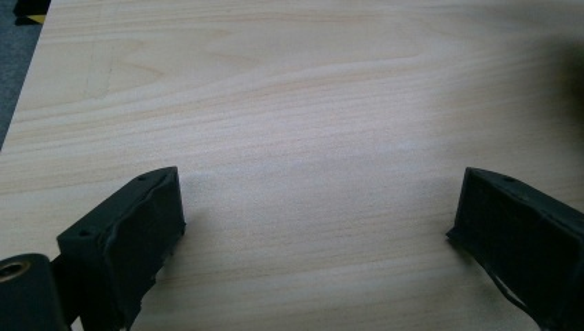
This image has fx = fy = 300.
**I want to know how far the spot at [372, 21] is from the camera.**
About 5.7 inches.

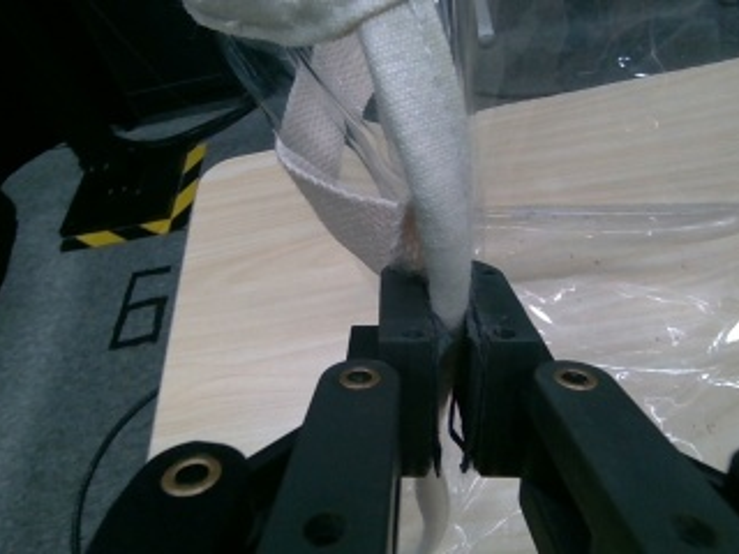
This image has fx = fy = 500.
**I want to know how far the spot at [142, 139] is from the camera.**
About 58.5 inches.

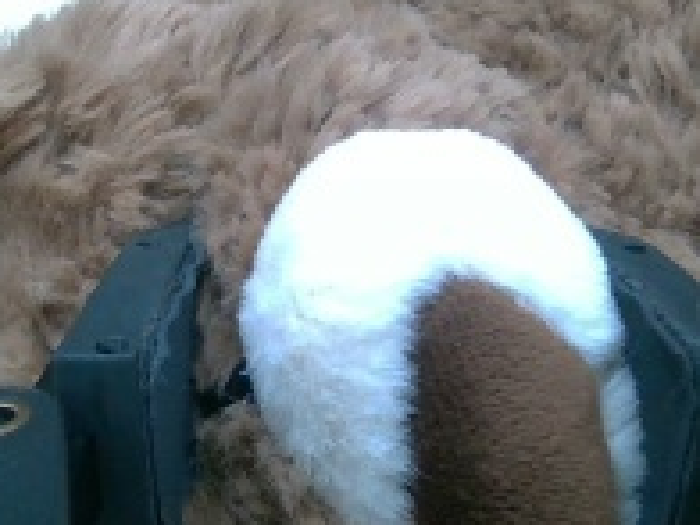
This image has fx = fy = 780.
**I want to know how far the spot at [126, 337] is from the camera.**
About 2.5 inches.

